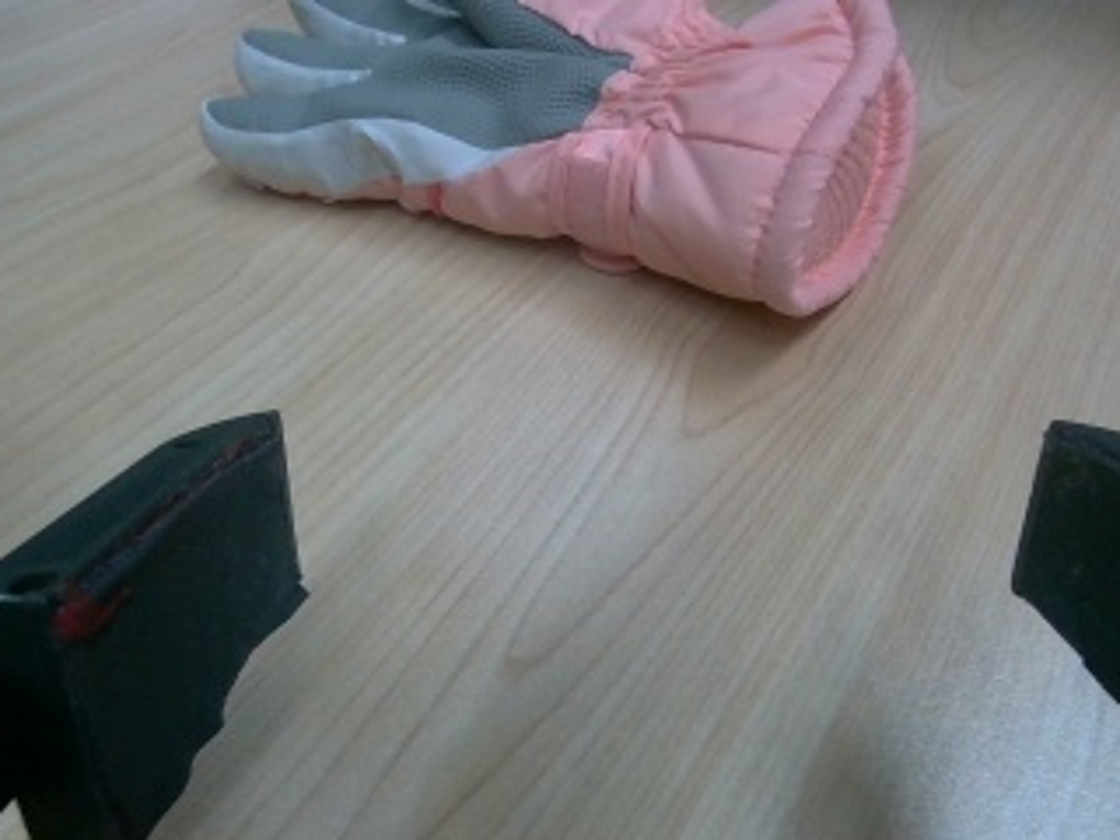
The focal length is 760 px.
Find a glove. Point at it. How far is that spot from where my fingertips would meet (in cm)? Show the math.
Where the fingertips would meet: pixel (653, 464), depth ~ 11.2 cm
Glove: pixel (628, 127), depth ~ 17.0 cm
Forward = object depth - fingertip depth = 17.0 - 11.2 = 5.8 cm
Right of the fingertips ~ 0.0 cm
Down from the fingertips ~ -7.2 cm
Distance = sqrt(forward**2 + right**2 + down**2) = sqrt(5.8**2 + 0.0**2 + (-7.2)**2) = 9.2 cm
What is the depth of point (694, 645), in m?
0.123
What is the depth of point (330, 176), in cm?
20.7
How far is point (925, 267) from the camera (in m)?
0.184
